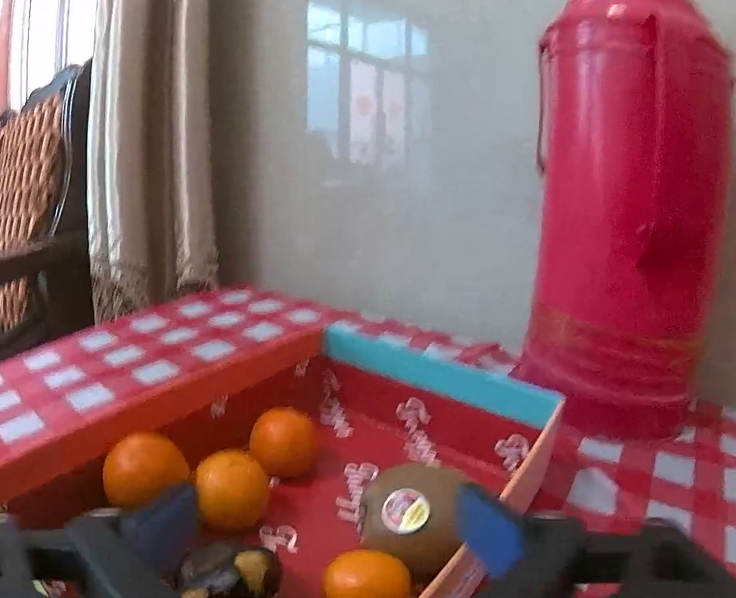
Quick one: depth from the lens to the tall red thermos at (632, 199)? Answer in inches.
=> 10.7 in
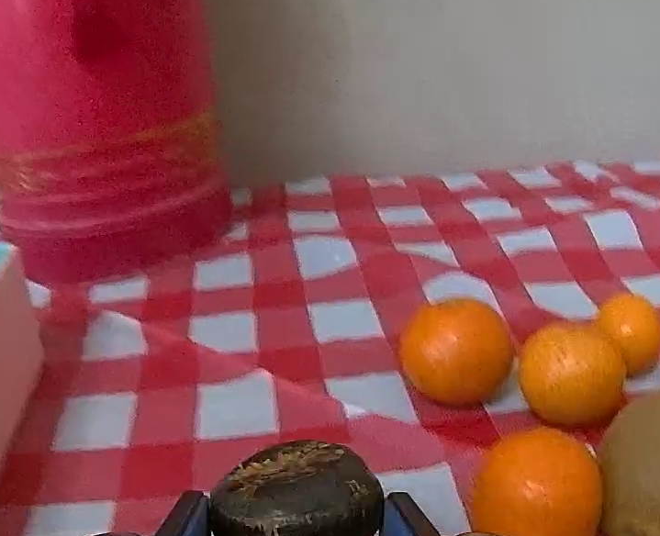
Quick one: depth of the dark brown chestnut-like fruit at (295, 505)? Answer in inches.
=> 5.1 in
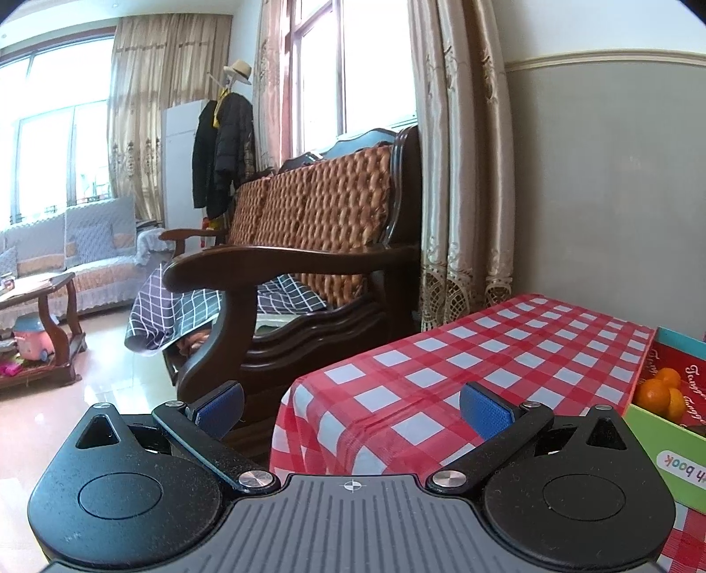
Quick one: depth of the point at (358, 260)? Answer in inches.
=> 27.2 in
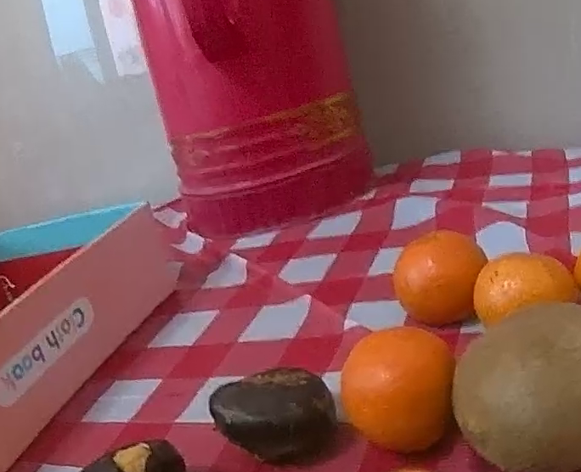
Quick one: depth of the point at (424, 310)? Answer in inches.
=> 10.0 in
